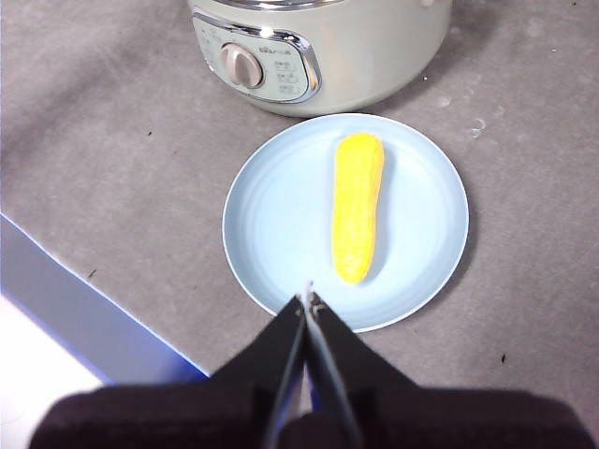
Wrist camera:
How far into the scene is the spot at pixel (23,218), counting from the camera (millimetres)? roughly 424 mm
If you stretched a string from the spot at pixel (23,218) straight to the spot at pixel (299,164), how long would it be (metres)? roughly 0.283 m
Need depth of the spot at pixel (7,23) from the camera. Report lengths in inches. roughly 23.0 in
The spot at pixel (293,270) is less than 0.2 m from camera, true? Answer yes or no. no
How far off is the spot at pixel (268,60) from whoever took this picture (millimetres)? roughly 331 mm
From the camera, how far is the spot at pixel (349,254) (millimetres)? roughly 314 mm
